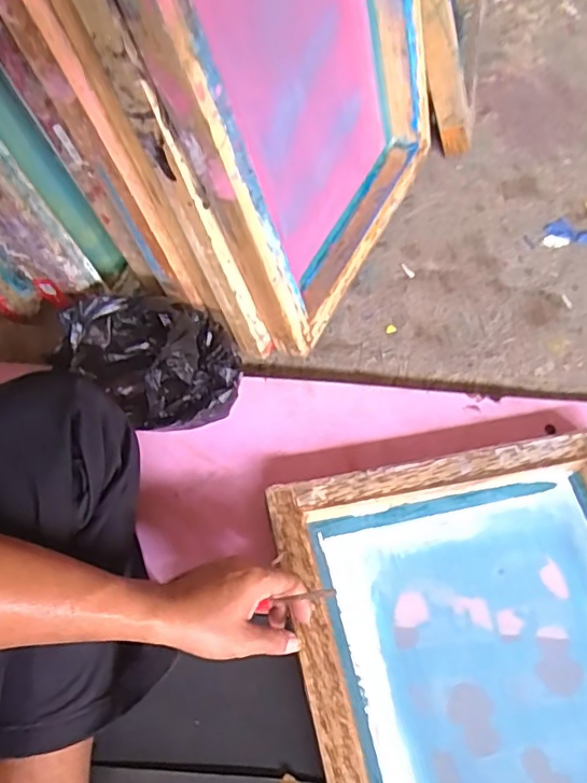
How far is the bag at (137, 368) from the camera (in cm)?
68.5
